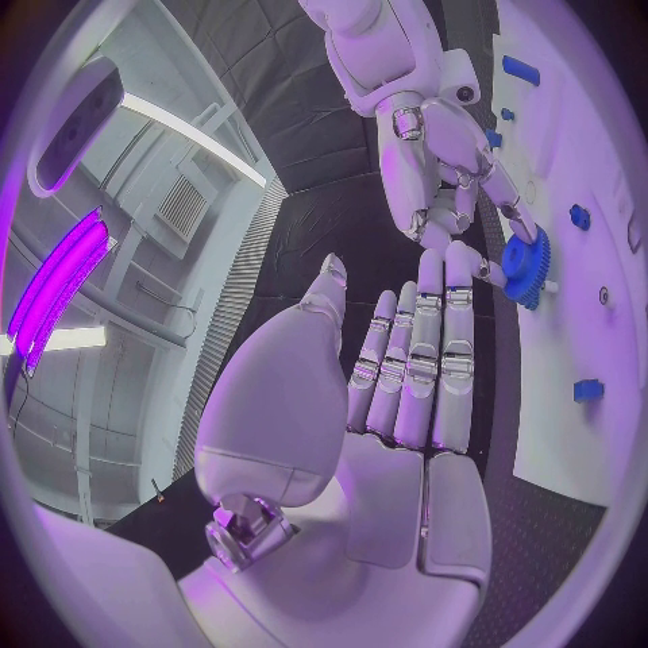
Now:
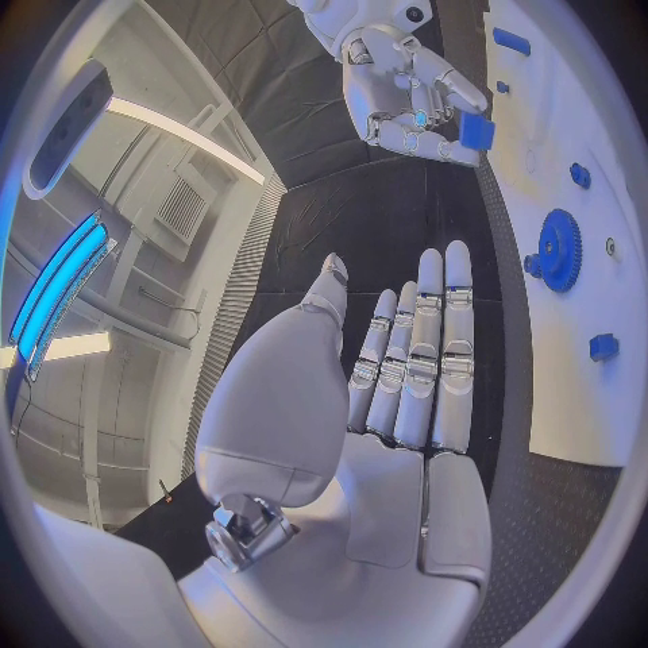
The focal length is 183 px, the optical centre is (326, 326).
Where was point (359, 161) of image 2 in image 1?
[360, 170]
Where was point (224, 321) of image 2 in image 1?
[220, 322]
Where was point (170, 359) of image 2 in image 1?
[165, 357]
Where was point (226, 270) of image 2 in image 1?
[224, 271]
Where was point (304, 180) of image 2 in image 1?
[305, 185]
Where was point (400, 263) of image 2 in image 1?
[397, 275]
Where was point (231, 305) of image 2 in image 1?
[228, 306]
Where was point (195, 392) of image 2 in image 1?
[189, 391]
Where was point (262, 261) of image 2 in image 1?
[261, 264]
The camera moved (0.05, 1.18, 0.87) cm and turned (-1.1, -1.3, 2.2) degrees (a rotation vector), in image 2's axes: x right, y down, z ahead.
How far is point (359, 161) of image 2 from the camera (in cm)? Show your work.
In image 1: (360, 170)
Lens distortion: too large to triangulate
Estimated depth ~ 101.6 cm
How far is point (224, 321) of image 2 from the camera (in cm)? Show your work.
In image 1: (220, 322)
Lens distortion: too large to triangulate
Estimated depth ~ 128.7 cm
